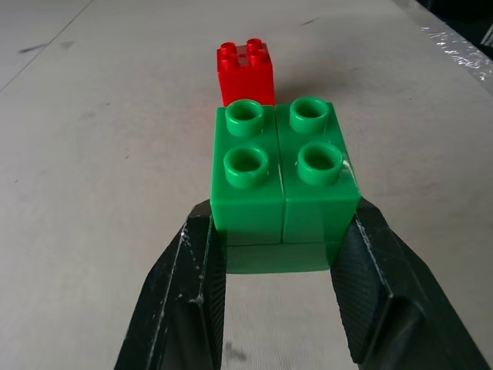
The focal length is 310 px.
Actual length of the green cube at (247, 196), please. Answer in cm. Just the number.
3.7
